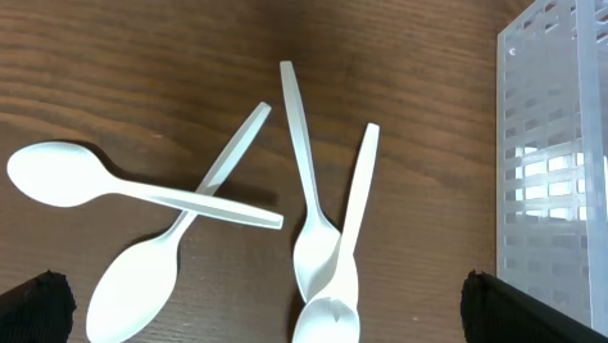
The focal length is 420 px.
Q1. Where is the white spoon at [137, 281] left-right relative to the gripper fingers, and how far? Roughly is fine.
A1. 0.07 m left

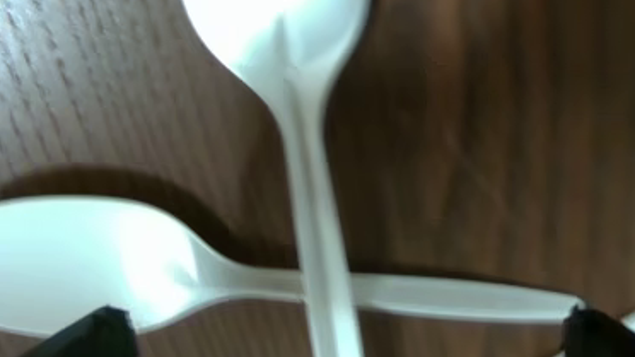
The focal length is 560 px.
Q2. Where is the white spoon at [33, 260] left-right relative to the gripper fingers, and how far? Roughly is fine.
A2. 0.07 m left

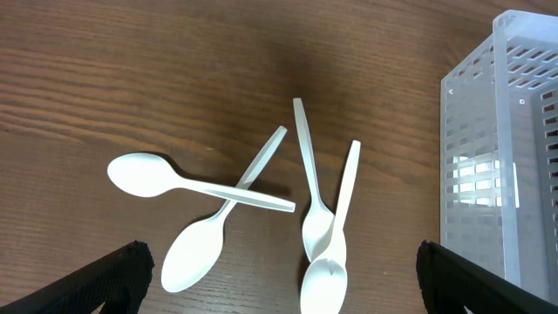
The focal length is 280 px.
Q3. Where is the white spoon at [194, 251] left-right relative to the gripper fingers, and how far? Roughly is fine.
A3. 0.07 m left

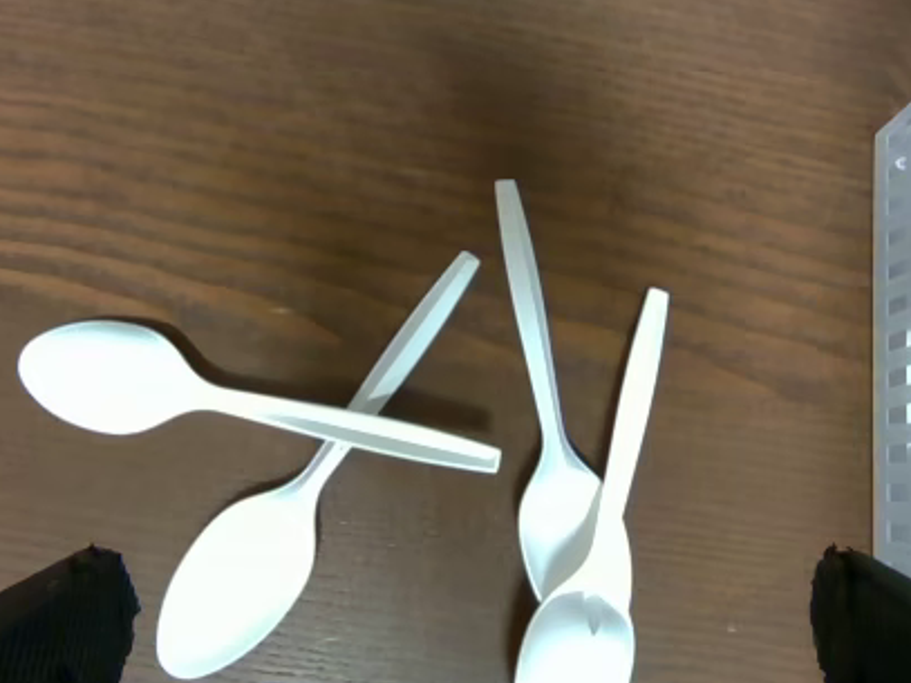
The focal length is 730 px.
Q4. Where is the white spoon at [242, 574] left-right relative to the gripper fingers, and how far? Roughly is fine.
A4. 0.07 m left

